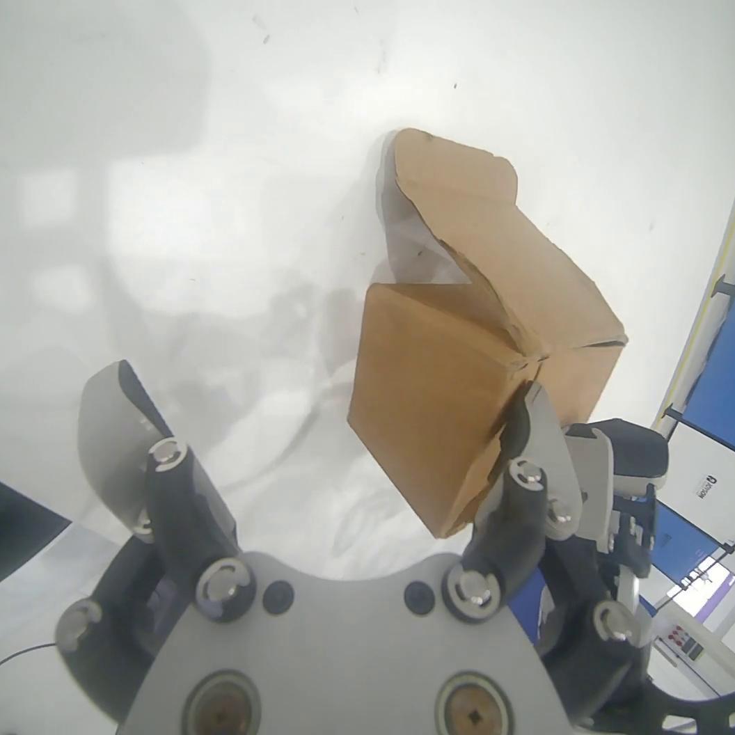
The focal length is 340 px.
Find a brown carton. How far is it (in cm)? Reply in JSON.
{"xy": [445, 356], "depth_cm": 12.1}
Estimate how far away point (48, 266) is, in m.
0.097
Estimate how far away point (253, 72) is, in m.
0.098
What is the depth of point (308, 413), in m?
0.176
